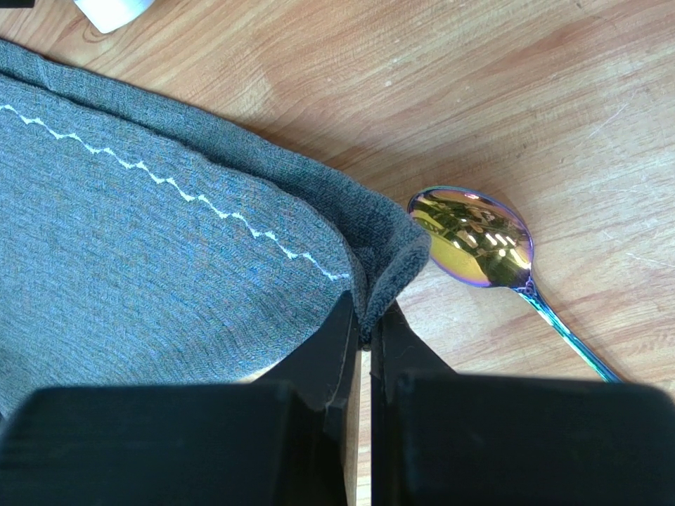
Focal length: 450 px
1. which is nearer, point (74, 85) or point (533, 355)
point (533, 355)
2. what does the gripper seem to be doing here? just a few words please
gripping or moving a cloth
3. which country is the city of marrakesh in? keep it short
morocco
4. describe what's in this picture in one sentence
a black gripper is pinching the corner of a blue-grey cloth with a pale zigzag stitch, next to a shiny iridescent spoon on a wooden surface.
5. the depth at point (643, 116), in metres?
0.141
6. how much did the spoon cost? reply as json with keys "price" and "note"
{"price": null, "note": "can't tell the price from a photo"}
